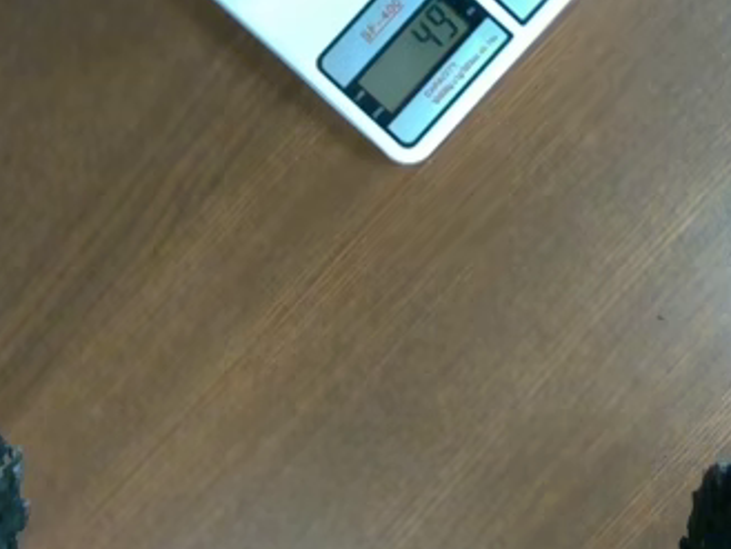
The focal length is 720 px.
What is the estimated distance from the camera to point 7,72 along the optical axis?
33.3 centimetres

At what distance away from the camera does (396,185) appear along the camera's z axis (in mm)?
323

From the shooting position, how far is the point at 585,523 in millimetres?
318

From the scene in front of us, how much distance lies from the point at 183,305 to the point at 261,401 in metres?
0.055

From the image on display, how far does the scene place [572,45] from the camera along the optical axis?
32.1 centimetres

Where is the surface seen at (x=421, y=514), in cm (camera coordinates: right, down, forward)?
(2.4, 10.5, 32.1)

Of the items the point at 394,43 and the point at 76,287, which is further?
the point at 76,287

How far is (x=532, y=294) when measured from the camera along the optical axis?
1.050 feet

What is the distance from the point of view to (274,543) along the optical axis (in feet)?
1.061

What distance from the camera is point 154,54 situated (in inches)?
12.97

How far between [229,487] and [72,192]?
15.2cm

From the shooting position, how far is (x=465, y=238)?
1.055ft

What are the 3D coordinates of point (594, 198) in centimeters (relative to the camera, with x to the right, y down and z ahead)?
(10.2, -3.4, 31.9)

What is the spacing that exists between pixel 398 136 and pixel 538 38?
8.1 cm

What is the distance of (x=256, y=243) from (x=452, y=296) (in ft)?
0.297

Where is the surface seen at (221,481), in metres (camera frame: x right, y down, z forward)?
(-0.064, 0.092, 0.325)

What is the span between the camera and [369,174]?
0.324m

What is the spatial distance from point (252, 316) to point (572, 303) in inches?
5.60

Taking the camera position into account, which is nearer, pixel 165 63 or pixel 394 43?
pixel 394 43

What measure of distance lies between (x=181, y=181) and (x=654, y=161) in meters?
0.213
